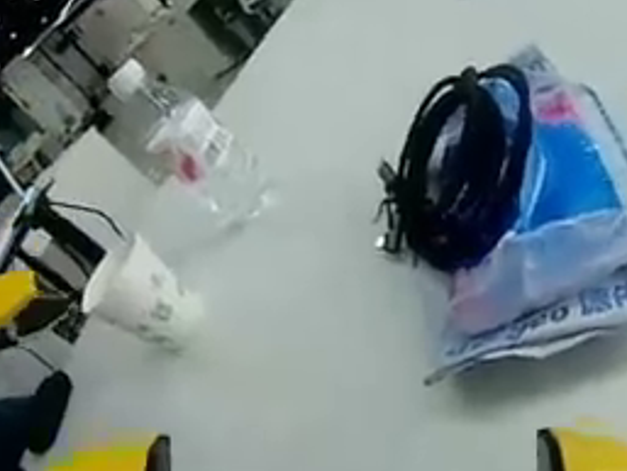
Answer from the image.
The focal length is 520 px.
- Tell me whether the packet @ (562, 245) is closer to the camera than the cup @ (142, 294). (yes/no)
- Yes
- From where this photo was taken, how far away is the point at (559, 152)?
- The camera is 21.7 centimeters from the point at (559, 152).
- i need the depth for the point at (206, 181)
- That's 43.0 centimeters.
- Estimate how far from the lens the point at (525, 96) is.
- Looks like 23.0 centimeters.
